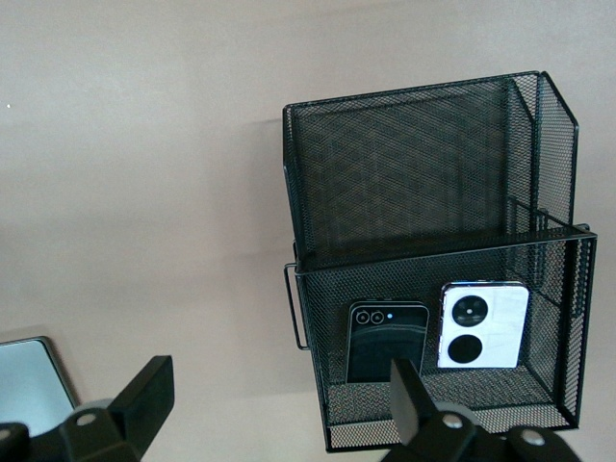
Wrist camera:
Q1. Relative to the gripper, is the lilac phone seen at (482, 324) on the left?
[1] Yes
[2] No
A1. [2] No

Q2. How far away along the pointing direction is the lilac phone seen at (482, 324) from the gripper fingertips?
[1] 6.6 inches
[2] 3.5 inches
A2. [1] 6.6 inches

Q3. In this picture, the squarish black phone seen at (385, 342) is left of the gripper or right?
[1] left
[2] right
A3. [2] right

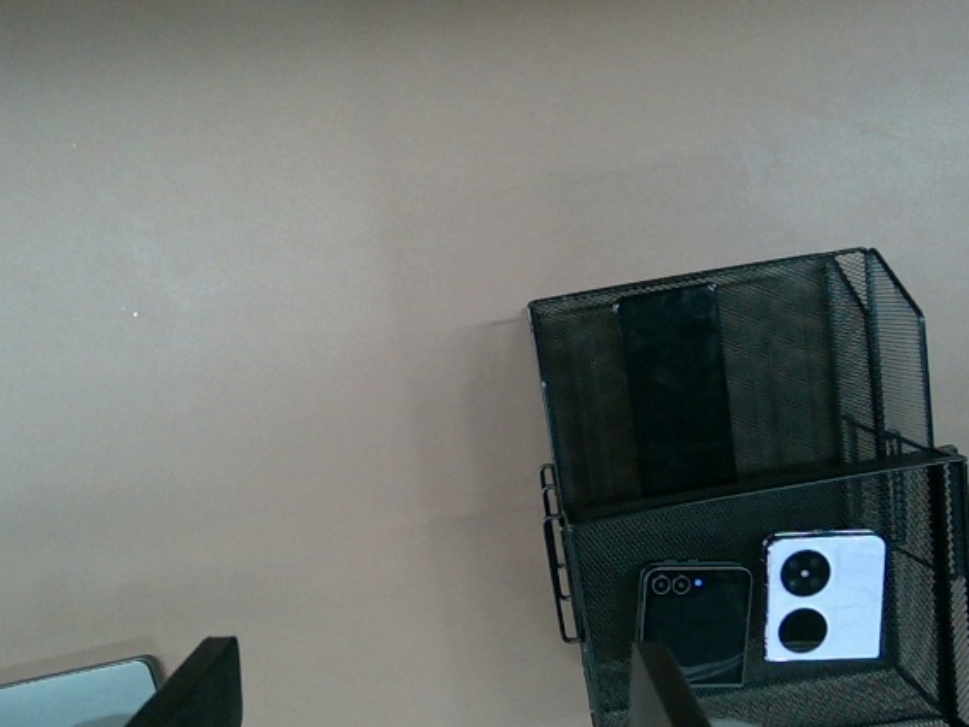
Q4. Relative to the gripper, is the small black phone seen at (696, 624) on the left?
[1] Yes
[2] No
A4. [2] No

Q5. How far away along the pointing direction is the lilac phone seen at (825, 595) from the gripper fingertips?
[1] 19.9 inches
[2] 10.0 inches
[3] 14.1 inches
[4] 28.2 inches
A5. [2] 10.0 inches

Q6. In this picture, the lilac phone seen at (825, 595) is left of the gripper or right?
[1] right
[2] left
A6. [1] right

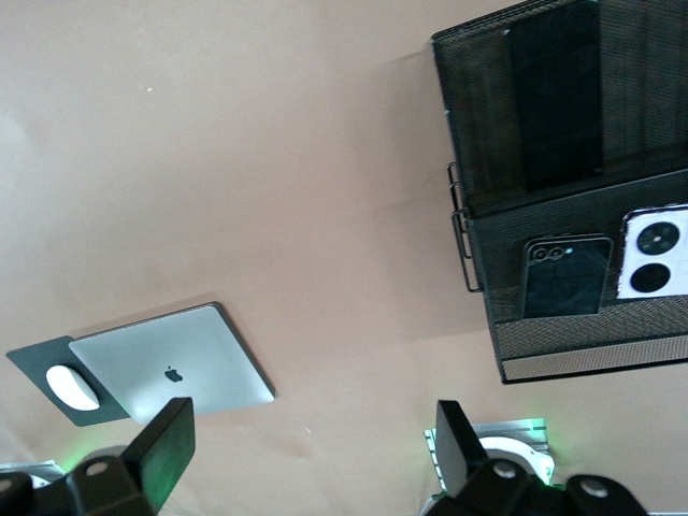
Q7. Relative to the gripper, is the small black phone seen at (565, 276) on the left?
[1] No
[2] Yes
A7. [1] No

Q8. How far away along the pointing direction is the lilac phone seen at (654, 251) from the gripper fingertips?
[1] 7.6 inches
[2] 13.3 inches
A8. [1] 7.6 inches

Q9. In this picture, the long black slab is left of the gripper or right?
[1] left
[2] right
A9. [2] right

